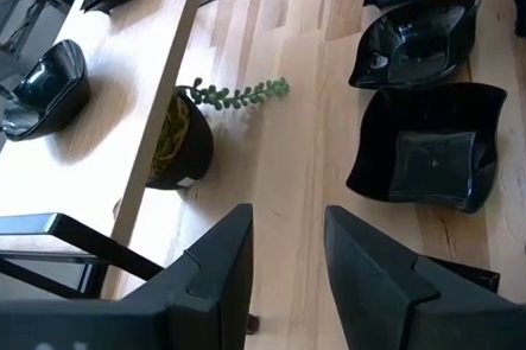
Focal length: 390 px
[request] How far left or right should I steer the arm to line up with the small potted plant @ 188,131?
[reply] 7.9 centimeters to the left
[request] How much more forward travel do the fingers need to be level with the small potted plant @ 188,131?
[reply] Approx. 25.7 centimeters
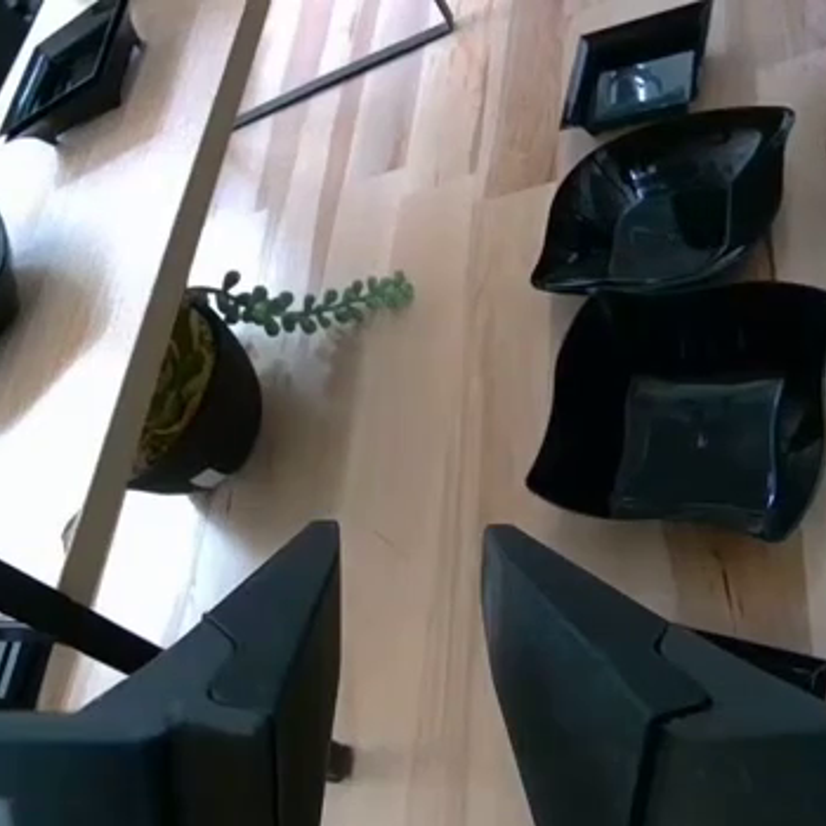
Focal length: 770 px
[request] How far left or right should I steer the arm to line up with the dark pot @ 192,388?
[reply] 8.6 centimeters to the left
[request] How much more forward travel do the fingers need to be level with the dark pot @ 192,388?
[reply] Approx. 24.6 centimeters
